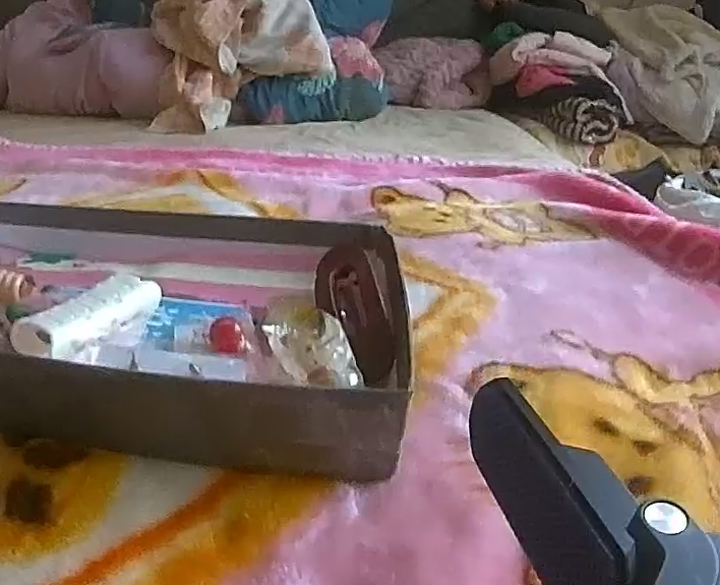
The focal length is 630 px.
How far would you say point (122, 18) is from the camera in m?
1.773

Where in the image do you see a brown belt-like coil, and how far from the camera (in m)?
(352, 301), 0.306 m

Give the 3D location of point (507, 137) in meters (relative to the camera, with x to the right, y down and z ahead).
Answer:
(0.303, -0.296, 1.200)

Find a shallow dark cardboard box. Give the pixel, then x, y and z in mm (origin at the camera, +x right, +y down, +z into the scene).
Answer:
(123, 418), at (-86, 49, 218)

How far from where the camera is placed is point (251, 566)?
18.9cm

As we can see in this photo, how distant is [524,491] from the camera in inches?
3.93

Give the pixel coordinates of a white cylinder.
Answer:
(87, 322)

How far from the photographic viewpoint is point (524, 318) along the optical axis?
37.3 centimetres

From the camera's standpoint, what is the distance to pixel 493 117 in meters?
1.497

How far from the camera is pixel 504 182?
72.4 centimetres

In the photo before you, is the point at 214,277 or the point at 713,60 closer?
the point at 214,277

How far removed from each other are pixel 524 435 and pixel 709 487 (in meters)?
0.173

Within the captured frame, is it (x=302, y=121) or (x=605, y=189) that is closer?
(x=605, y=189)

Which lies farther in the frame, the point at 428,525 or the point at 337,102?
the point at 337,102

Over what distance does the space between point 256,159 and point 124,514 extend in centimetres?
63.6

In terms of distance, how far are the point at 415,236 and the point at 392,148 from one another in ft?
1.845

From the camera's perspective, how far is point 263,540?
0.201m

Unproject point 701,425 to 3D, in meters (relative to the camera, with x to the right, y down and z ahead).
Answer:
(0.166, 0.067, 0.264)

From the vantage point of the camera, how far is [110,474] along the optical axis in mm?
215

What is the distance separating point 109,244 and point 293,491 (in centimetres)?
27.6
